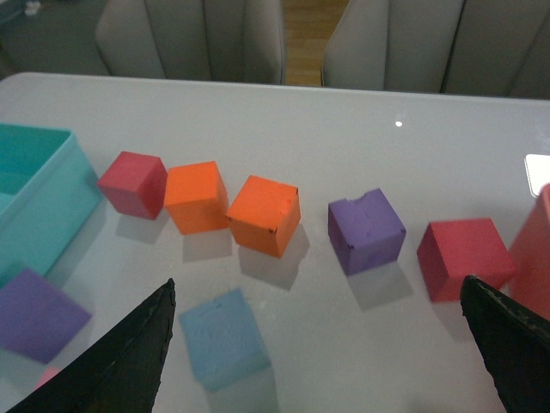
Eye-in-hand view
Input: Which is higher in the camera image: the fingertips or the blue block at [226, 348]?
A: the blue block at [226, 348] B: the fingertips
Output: B: the fingertips
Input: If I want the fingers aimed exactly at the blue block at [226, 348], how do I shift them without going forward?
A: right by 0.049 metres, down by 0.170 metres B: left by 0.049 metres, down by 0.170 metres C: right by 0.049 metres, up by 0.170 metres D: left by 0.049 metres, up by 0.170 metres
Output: B: left by 0.049 metres, down by 0.170 metres
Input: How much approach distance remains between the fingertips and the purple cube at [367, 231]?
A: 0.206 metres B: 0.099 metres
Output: A: 0.206 metres
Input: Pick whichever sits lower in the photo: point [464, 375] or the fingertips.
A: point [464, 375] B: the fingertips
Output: A: point [464, 375]
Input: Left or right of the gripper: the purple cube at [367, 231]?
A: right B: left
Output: A: right
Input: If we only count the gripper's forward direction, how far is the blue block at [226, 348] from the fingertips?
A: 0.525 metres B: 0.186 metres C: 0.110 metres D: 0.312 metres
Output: C: 0.110 metres
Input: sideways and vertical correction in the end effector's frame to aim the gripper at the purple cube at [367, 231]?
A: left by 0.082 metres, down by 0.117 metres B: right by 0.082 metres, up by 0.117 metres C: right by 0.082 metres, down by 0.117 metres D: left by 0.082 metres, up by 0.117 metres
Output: C: right by 0.082 metres, down by 0.117 metres
